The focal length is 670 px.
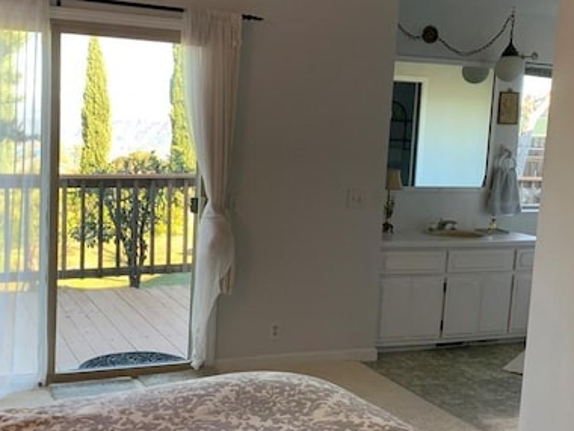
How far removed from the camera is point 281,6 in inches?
164

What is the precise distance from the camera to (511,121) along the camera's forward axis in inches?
227

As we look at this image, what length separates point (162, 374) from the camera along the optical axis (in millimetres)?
4158

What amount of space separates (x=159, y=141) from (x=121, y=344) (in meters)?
1.33

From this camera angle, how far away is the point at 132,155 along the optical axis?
4036mm

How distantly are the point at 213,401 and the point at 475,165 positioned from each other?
13.5 feet

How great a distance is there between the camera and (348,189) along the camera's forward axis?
455 centimetres

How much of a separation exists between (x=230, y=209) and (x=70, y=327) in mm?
1325

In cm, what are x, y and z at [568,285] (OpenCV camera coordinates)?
(130, 32, 332)

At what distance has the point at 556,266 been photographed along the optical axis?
3378 mm

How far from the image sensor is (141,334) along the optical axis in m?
4.38

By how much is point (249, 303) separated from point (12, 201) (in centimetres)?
162

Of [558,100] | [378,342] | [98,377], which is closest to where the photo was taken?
[558,100]

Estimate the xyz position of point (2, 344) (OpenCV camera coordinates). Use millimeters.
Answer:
(-1560, 706, 3555)

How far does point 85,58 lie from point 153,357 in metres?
1.90

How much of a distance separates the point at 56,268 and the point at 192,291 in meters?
0.89

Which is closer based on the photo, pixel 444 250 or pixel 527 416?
pixel 527 416

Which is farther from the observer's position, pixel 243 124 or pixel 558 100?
pixel 243 124

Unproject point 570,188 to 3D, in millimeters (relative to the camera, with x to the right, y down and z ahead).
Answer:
(1305, -127, 3315)

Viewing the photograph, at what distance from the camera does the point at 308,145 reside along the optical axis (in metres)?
4.37

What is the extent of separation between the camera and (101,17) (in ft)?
12.0

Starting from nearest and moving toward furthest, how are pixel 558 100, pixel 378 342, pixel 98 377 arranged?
pixel 558 100
pixel 98 377
pixel 378 342
